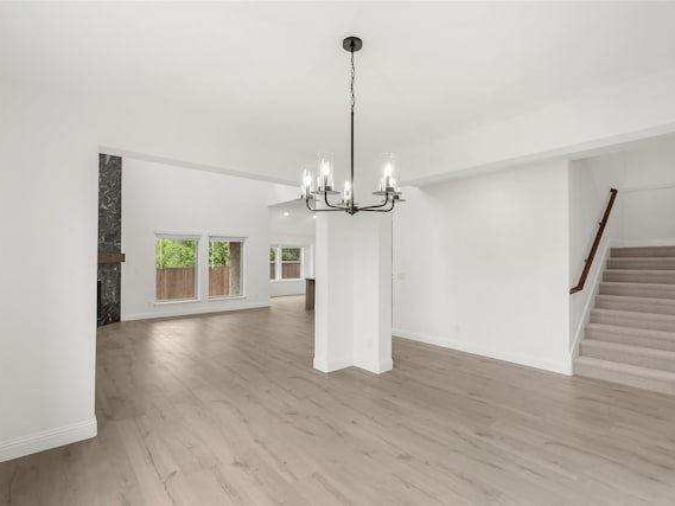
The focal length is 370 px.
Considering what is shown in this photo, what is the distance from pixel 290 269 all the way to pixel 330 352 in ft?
30.1

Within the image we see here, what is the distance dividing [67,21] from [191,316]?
7682 mm

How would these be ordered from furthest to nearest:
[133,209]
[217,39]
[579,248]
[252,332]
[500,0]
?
1. [133,209]
2. [252,332]
3. [579,248]
4. [217,39]
5. [500,0]

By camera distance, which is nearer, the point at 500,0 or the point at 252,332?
the point at 500,0

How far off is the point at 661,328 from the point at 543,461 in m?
3.07

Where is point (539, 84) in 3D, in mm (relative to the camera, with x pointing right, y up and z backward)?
(1421, 1184, -2557)

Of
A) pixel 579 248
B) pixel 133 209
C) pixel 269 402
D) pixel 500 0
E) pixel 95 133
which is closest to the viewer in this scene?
pixel 500 0

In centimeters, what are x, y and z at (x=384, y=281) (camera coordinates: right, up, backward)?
(60, -36, -464)

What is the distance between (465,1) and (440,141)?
205 centimetres

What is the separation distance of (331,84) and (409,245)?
13.0ft

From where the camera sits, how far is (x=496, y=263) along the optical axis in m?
5.08

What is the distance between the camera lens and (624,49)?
6.96 ft

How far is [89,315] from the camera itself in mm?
2993

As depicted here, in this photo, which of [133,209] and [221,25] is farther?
[133,209]

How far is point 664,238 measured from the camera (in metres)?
6.22

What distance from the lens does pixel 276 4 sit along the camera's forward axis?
5.91 feet

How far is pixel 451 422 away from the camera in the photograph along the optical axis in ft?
10.4

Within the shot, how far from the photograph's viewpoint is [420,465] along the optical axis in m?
2.52

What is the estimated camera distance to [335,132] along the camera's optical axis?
3630mm

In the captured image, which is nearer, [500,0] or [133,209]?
[500,0]

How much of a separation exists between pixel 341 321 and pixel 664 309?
13.3ft

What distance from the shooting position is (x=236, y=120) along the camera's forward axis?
3338 mm

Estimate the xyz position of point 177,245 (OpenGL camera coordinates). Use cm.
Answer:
(-399, 17, -949)
